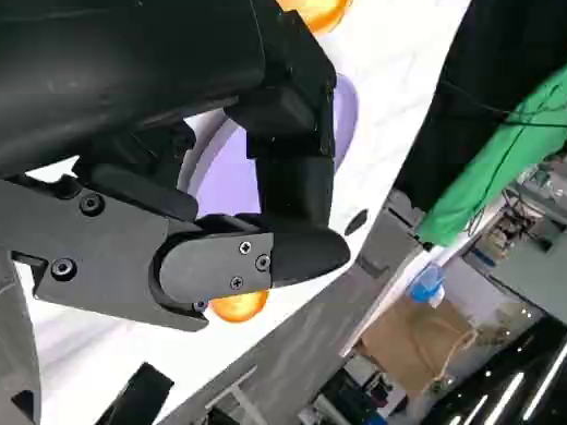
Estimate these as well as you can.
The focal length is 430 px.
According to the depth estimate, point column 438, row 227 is 899mm from the camera.
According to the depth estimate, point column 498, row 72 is 703mm from the camera.
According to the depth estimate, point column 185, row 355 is 566mm from the camera.
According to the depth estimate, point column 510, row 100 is 714mm from the camera.
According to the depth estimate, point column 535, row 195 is 1358mm from the camera.
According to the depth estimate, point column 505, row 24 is 662mm from the camera.
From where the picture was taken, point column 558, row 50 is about 643mm away.
